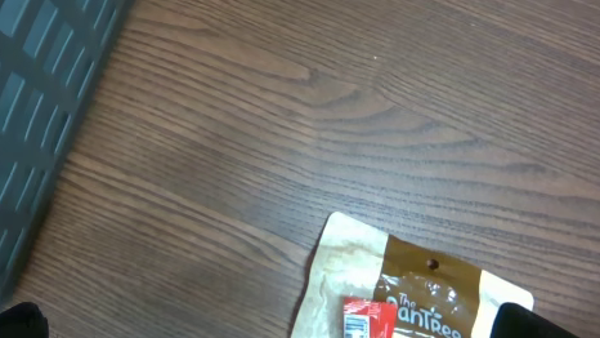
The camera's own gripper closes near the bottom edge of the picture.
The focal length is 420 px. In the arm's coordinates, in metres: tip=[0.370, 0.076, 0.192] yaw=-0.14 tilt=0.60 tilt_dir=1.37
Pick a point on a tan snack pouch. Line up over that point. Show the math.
Tan snack pouch: pixel (447, 294)
Spot straight below the gripper: (247, 269)
Error right in the image ≈ 0.132 m
Error up in the image ≈ -0.016 m
Image right, in the arm's axes = (cos(yaw), sin(yaw)) = (cos(-0.14), sin(-0.14)) = (0.990, -0.140)
Image up, in the arm's axes = (-sin(yaw), cos(yaw)) = (0.140, 0.990)
Move = error right × image right + error up × image up = 0.132 × (0.990, -0.140) + (-0.016) × (0.140, 0.990) = (0.128, -0.034) m
Goal = tip + move = (0.370, 0.076) + (0.128, -0.034) = (0.498, 0.042) m
Distance to move = √(0.128² + (-0.034)²) = 0.132 m
Lined up to begin with (within 0.02 m)? 0.132 ≥ 0.02, so no
